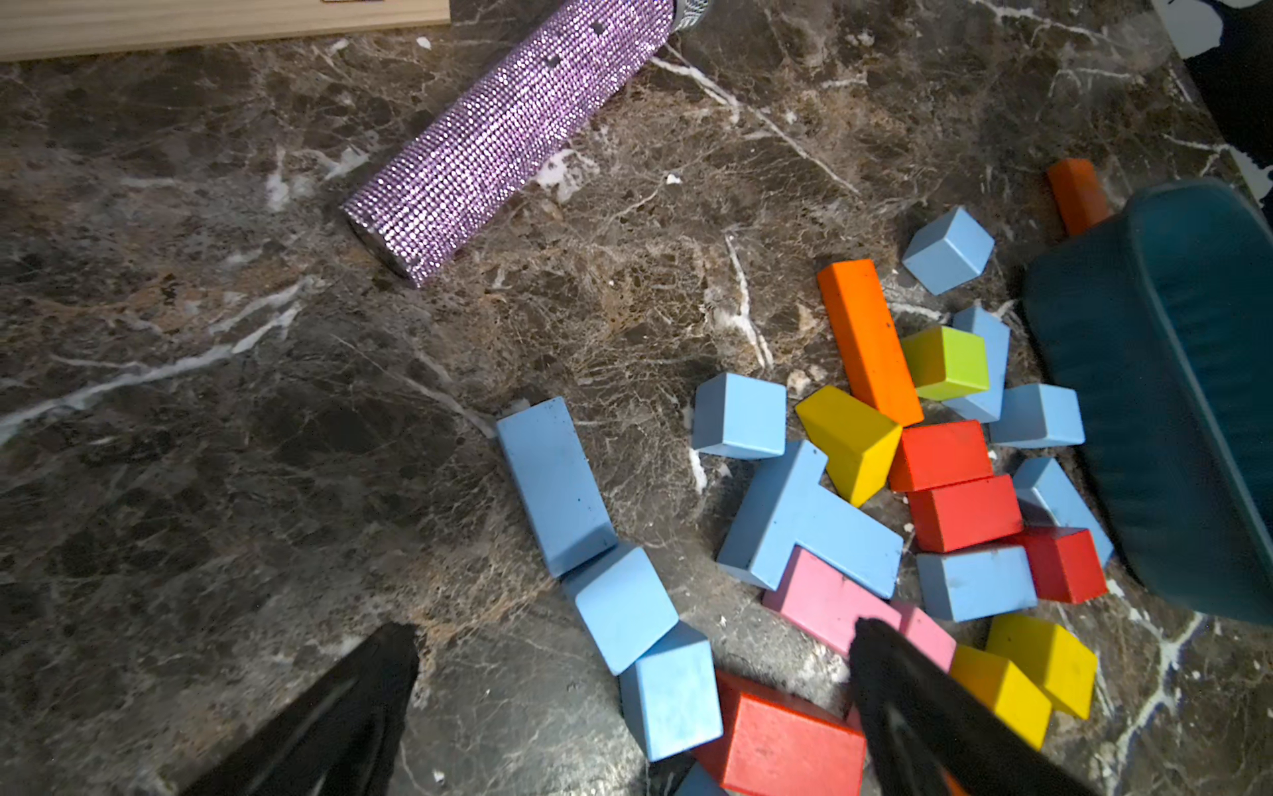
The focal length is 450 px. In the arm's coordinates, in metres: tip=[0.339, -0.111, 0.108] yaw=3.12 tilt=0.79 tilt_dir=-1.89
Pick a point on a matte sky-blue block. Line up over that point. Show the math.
Matte sky-blue block: at (572, 526)
Spot straight below the gripper: (570, 594)
Error right in the picture ≈ 0.002 m
Error up in the picture ≈ 0.022 m
Picture right, in the arm's axes = (cos(yaw), sin(yaw)) = (cos(3.12), sin(3.12)) = (-1.000, 0.022)
Picture up, in the arm's axes = (-sin(yaw), cos(yaw)) = (-0.022, -1.000)
Move = error right × picture right + error up × picture up = 0.002 × (-1.000, 0.022) + 0.022 × (-0.022, -1.000) = (-0.002, -0.022) m
New position = tip + move = (0.339, -0.111) + (-0.002, -0.022) = (0.337, -0.133) m
Distance to move = √((-0.002)² + (-0.022)²) = 0.022 m
Lined up before the move (within 0.02 m)? 0.022 ≥ 0.02, so no
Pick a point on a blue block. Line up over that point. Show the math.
Blue block: at (669, 700)
Spot straight below the gripper: (570, 594)
Error right in the picture ≈ 0.035 m
Error up in the picture ≈ -0.032 m
Picture right, in the arm's axes = (cos(yaw), sin(yaw)) = (cos(3.12), sin(3.12)) = (-1.000, 0.022)
Picture up, in the arm's axes = (-sin(yaw), cos(yaw)) = (-0.022, -1.000)
Move = error right × picture right + error up × picture up = 0.035 × (-1.000, 0.022) + (-0.032) × (-0.022, -1.000) = (-0.034, 0.033) m
New position = tip + move = (0.339, -0.111) + (-0.034, 0.033) = (0.305, -0.078) m
Distance to move = √((-0.034)² + 0.033²) = 0.047 m
Lined up before the move (within 0.02 m)? 0.047 ≥ 0.02, so no
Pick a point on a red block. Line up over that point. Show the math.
Red block: at (970, 512)
Spot straight below the gripper: (570, 594)
Error right in the picture ≈ 0.210 m
Error up in the picture ≈ 0.028 m
Picture right, in the arm's axes = (cos(yaw), sin(yaw)) = (cos(3.12), sin(3.12)) = (-1.000, 0.022)
Picture up, in the arm's axes = (-sin(yaw), cos(yaw)) = (-0.022, -1.000)
Move = error right × picture right + error up × picture up = 0.210 × (-1.000, 0.022) + 0.028 × (-0.022, -1.000) = (-0.211, -0.023) m
New position = tip + move = (0.339, -0.111) + (-0.211, -0.023) = (0.128, -0.134) m
Distance to move = √((-0.211)² + (-0.023)²) = 0.212 m
Lined up before the move (within 0.02 m)? 0.212 ≥ 0.02, so no
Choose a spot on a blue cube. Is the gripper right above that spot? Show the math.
Blue cube: at (948, 253)
Spot straight below the gripper: (570, 594)
Error right in the picture ≈ 0.213 m
Error up in the picture ≈ 0.163 m
Picture right, in the arm's axes = (cos(yaw), sin(yaw)) = (cos(3.12), sin(3.12)) = (-1.000, 0.022)
Picture up, in the arm's axes = (-sin(yaw), cos(yaw)) = (-0.022, -1.000)
Move = error right × picture right + error up × picture up = 0.213 × (-1.000, 0.022) + 0.163 × (-0.022, -1.000) = (-0.217, -0.158) m
New position = tip + move = (0.339, -0.111) + (-0.217, -0.158) = (0.122, -0.269) m
Distance to move = √((-0.217)² + (-0.158)²) = 0.268 m
Lined up (within 0.02 m)? 0.268 ≥ 0.02, so no
